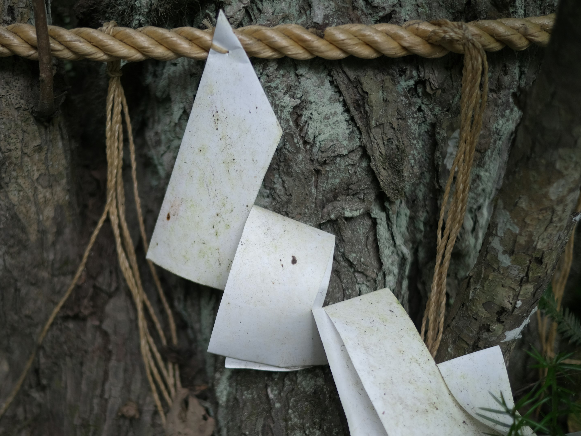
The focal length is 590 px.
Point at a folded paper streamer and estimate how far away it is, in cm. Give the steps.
Position in the image: (217, 168)
Opposite edges: (191, 278), (224, 15)
Apparent size = √((224 − 191)² + (278 − 15)²) = 265 px
Actual size ≈ 16.0 cm
Distance from the camera = focal length × actual size ÷ apparent size = 590 × 16.0 ÷ 265 = 35.6 cm
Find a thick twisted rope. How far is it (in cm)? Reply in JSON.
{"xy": [250, 40], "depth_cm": 33.4}
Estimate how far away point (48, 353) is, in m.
0.450
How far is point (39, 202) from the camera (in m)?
0.411
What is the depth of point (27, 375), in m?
0.460
